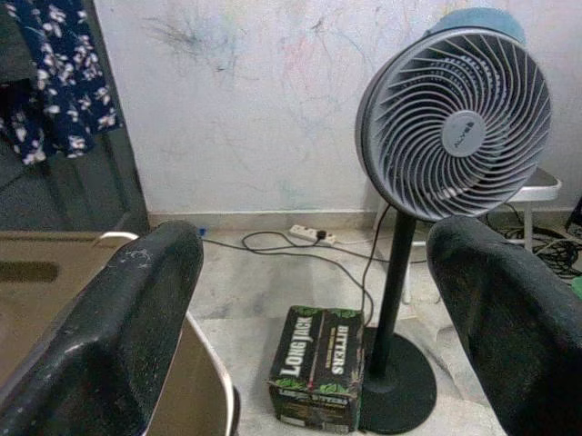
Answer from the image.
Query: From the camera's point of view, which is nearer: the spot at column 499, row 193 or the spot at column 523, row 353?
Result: The spot at column 523, row 353
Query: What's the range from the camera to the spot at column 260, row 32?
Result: 114.1 cm
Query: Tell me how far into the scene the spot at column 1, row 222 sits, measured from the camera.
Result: 73.4 cm
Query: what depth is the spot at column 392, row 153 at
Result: 50.9 cm
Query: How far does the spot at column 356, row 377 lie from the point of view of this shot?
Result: 77.8 cm
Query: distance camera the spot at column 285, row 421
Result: 84.3 cm
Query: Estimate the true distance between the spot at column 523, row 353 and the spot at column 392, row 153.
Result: 46.8 cm
